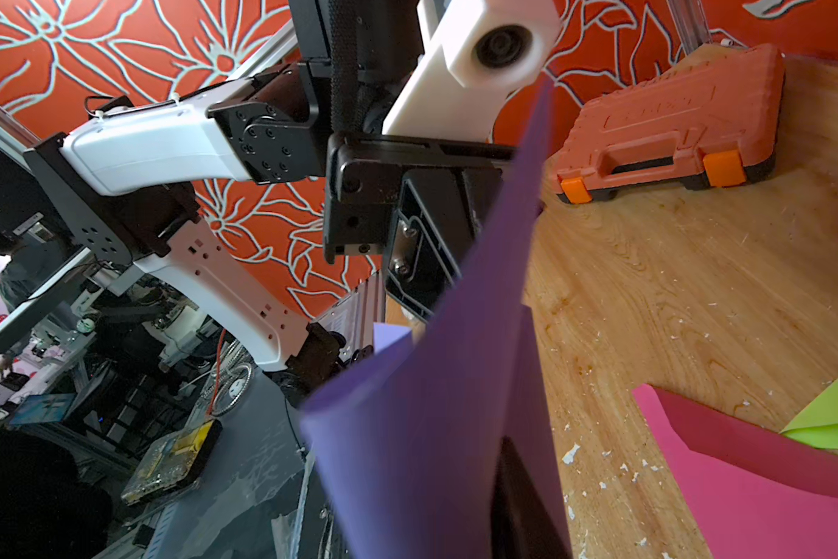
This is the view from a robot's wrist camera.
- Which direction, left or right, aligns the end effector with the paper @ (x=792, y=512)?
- From what I can see, right.
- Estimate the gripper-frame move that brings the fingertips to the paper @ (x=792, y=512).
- You'd move 21.9 cm to the right, 18.5 cm down and 10.1 cm forward.
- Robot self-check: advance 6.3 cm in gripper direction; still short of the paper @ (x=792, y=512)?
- yes
